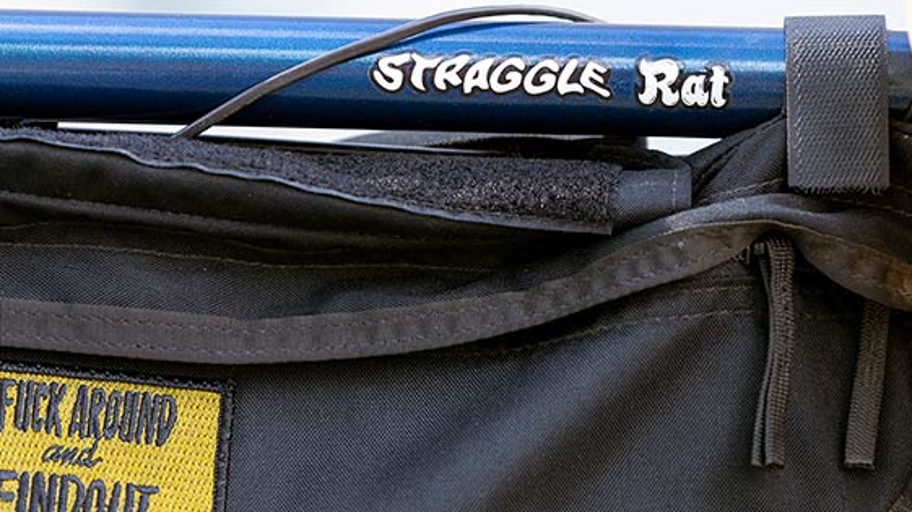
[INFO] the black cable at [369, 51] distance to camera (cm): 67
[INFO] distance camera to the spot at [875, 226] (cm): 64
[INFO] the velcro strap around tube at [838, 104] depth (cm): 64
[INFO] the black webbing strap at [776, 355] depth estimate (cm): 63
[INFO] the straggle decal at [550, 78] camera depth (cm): 66
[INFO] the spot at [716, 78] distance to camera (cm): 66
